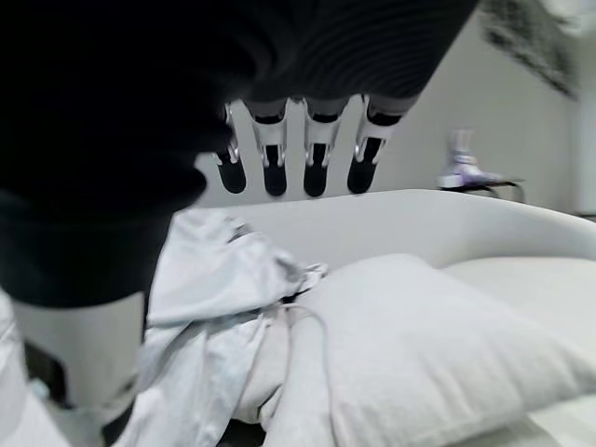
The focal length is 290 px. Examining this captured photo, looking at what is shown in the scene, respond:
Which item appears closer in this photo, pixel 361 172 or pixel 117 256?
pixel 117 256

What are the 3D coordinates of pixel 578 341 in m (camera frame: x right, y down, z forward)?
(0.229, 0.080, 0.225)

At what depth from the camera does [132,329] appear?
6.6 centimetres

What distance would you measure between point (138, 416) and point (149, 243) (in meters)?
0.239

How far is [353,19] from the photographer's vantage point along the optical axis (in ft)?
0.198

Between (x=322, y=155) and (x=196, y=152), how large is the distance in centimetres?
13.8

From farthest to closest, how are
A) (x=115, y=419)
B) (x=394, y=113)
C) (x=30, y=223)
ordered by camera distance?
(x=394, y=113) > (x=115, y=419) > (x=30, y=223)

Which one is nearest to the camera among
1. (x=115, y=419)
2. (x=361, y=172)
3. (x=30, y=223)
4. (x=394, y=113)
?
(x=30, y=223)

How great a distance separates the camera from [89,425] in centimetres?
6.7

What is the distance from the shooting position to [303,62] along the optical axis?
6.8cm

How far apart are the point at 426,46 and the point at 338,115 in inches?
3.47

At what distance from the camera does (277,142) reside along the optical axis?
0.166 m

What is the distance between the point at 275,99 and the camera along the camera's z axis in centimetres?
8.0

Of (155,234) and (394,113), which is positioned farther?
(394,113)

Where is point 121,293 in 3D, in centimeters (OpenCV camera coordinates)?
(-3.3, 1.1, 6.0)

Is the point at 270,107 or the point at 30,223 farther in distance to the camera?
the point at 270,107

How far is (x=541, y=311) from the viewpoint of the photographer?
260 mm

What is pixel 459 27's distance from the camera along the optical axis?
0.222 feet

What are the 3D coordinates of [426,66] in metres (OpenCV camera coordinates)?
(0.037, -0.044, 0.076)

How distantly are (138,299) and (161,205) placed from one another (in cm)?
2.3

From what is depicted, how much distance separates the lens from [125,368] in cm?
6.7

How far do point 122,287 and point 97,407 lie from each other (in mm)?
30

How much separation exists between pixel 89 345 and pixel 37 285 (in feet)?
0.051
